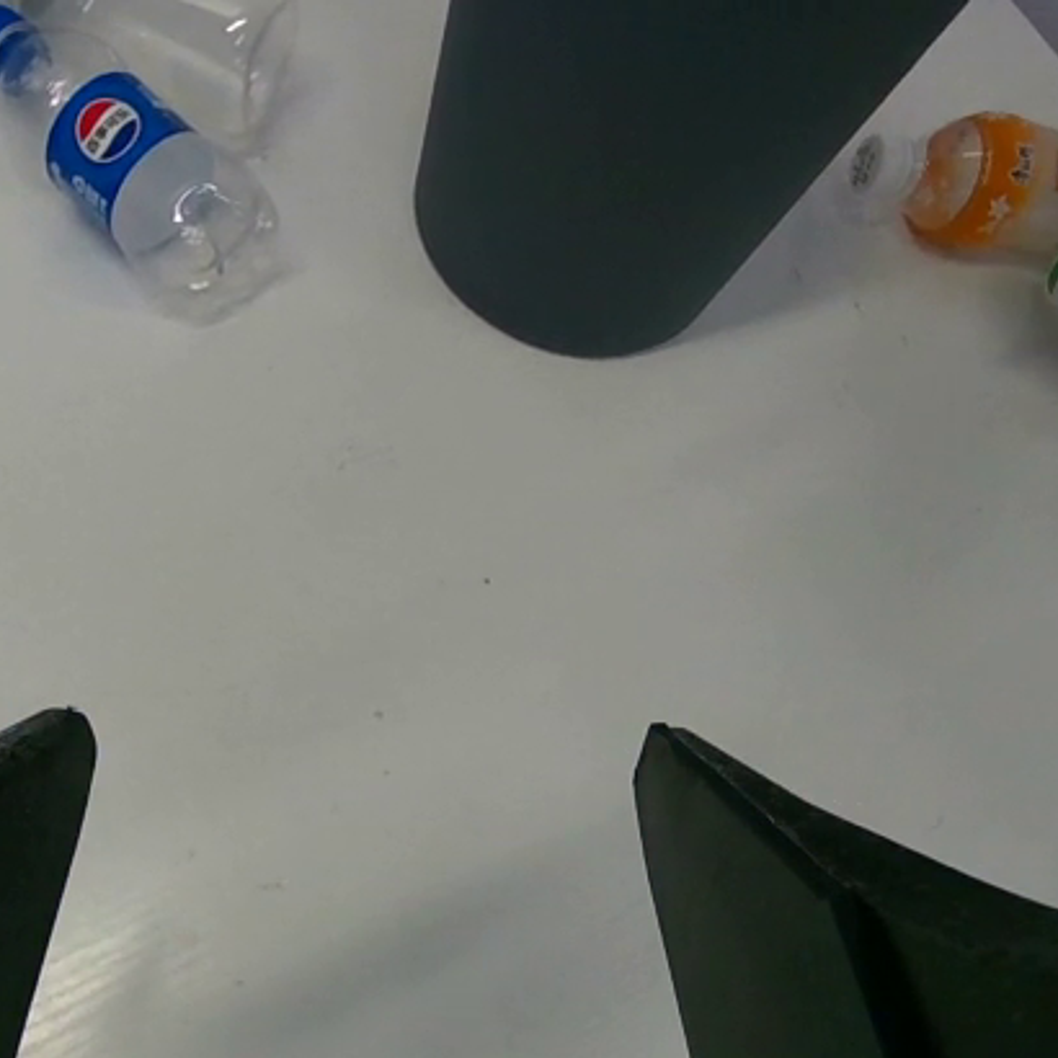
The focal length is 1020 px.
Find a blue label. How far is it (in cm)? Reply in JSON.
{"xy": [109, 122], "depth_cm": 40.1}
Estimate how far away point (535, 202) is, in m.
0.40
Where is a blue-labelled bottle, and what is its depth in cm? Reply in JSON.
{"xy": [179, 205], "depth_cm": 40.4}
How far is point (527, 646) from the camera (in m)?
0.42
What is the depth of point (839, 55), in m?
0.32
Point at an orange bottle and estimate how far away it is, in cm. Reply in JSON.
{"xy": [999, 181], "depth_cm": 50.1}
